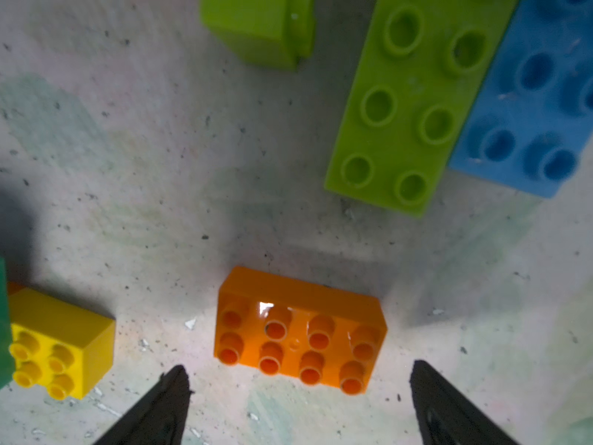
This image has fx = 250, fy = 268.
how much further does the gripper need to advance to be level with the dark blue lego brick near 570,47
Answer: That'd be 0.008 meters.
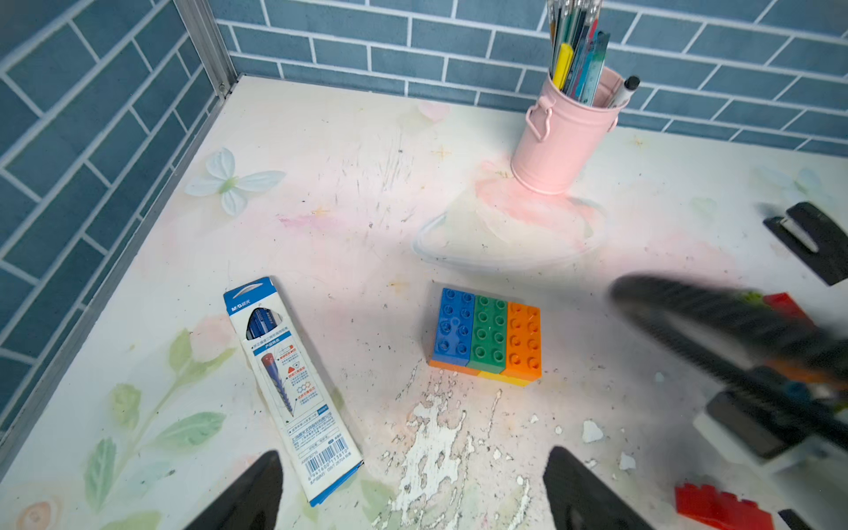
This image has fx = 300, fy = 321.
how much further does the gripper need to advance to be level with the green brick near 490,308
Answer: That'd be 0.184 meters.
